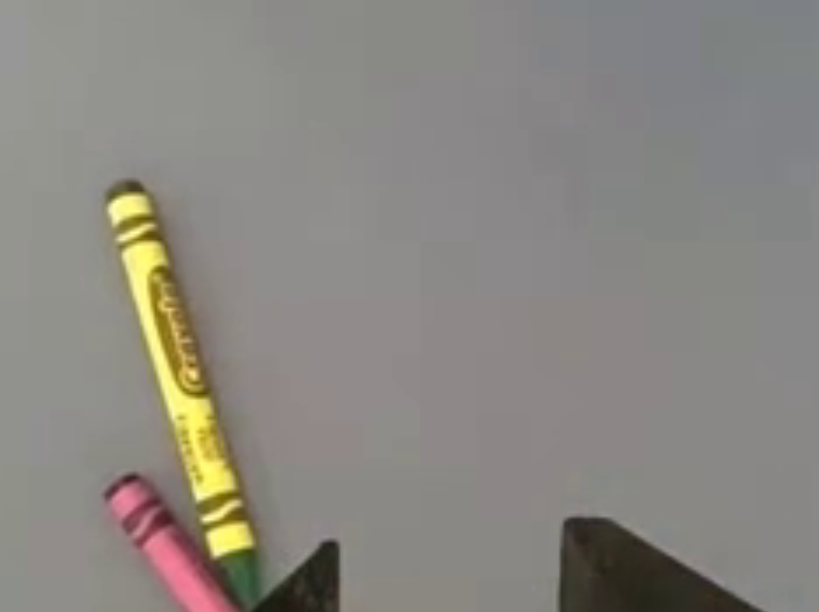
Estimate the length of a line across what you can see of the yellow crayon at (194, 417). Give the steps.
Real size ≈ 8.0 cm
Edge pixels: (123, 182), (238, 560)
Apparent size = √((238 − 123)² + (560 − 182)²) = 395 px
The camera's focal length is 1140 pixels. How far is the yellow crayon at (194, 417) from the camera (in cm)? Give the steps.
Depth = focal length × real size / apparent size = 1140 × 8.0 / 395 = 23.1 cm
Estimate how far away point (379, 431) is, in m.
0.224
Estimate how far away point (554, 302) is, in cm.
22.5
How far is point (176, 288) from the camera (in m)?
0.231
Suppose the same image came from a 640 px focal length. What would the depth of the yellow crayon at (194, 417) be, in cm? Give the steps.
Depth = focal length × real size / apparent size = 640 × 8.0 / 395 = 13.0 cm
